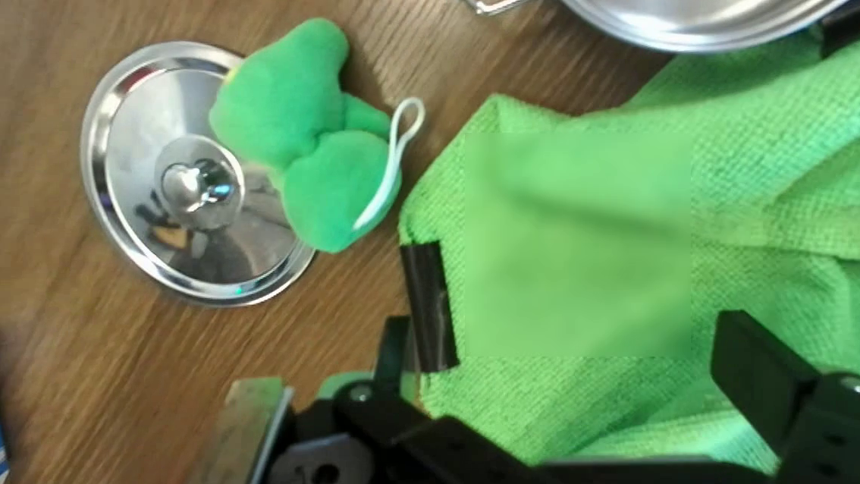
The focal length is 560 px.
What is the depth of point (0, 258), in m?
0.243
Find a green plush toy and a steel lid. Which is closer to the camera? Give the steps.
Green plush toy: at (294, 126), depth ≈ 16.9 cm
Steel lid: at (186, 205), depth ≈ 21.7 cm
Depths: 16.9 < 21.7
Closer: green plush toy
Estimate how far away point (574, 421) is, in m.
0.202
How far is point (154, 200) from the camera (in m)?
0.218
